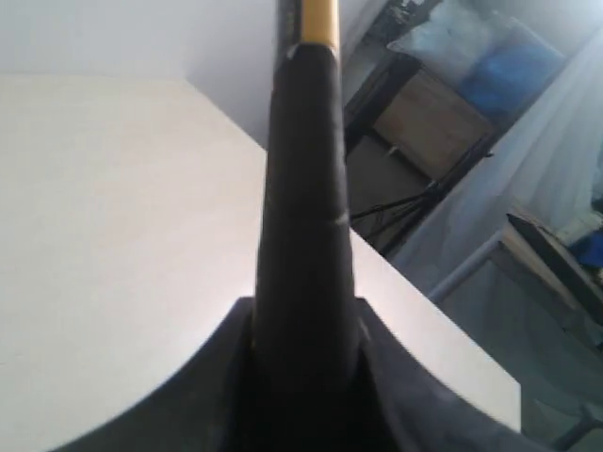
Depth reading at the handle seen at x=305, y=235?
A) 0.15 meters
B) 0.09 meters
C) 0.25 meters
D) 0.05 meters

B

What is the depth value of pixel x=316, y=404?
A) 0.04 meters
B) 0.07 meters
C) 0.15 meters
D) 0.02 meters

B

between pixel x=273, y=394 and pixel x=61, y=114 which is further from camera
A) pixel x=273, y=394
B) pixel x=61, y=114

B

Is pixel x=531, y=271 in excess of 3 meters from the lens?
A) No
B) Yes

A

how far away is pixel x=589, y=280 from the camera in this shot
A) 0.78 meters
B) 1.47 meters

B

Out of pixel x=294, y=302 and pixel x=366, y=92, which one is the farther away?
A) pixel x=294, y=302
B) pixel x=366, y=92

B

